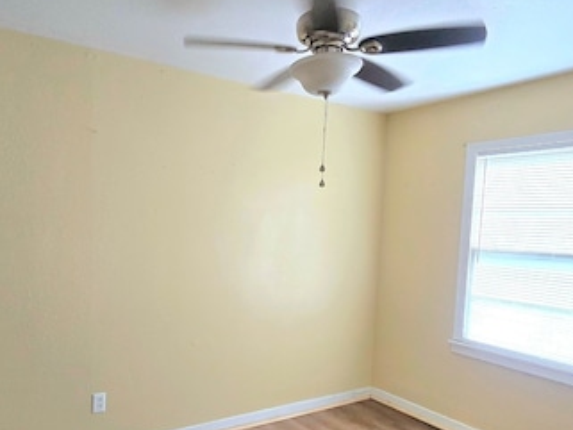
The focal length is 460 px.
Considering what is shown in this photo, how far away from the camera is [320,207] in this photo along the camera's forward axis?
378 cm

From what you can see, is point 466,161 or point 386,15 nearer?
point 386,15

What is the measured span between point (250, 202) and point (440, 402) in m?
2.13

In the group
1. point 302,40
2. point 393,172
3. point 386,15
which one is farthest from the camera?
point 393,172

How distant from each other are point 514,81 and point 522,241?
3.44ft

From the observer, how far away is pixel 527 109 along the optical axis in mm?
3276

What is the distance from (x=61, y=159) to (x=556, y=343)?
10.6ft

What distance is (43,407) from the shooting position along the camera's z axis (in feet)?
8.10

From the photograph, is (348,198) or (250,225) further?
(348,198)

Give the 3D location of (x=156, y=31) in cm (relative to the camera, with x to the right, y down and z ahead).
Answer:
(-70, -94, 247)

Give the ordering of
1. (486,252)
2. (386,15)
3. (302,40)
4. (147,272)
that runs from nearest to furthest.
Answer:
(302,40) → (386,15) → (147,272) → (486,252)

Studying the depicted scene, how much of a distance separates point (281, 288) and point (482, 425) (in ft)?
5.69

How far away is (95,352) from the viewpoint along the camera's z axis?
2658 millimetres

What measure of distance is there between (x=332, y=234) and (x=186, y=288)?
1377 mm

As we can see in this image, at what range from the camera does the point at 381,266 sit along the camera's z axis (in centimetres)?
416

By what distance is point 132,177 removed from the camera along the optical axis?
2.83 m

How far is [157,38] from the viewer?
2567mm

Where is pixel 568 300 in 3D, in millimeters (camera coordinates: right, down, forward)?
(1713, 552, 2980)

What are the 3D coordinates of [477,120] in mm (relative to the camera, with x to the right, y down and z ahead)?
(1331, -641, 3535)

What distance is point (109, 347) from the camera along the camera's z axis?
107 inches

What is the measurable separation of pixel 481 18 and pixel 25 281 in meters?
2.68

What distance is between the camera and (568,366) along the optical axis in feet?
9.53

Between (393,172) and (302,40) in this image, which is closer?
(302,40)
